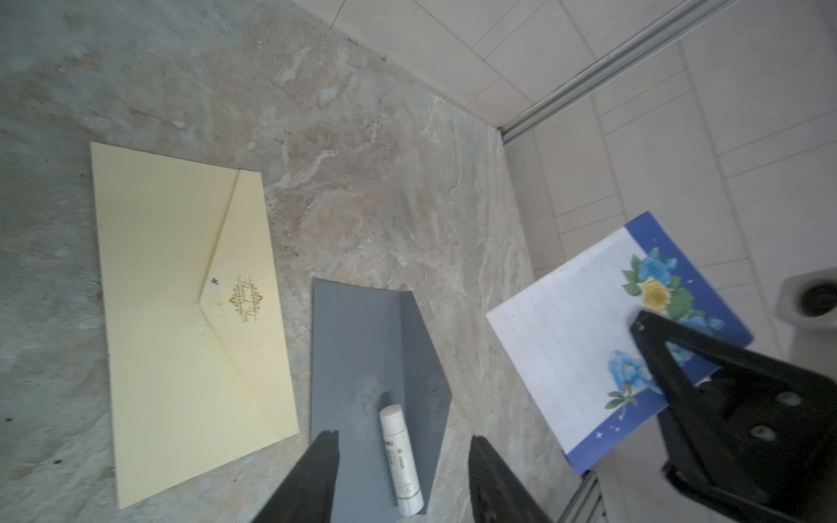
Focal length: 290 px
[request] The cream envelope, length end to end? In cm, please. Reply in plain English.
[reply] At its longest, the cream envelope measures roughly 22.1 cm.
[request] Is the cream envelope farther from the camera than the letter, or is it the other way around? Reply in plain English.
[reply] In this photo, of the cream envelope and the letter, the more distant one is the cream envelope.
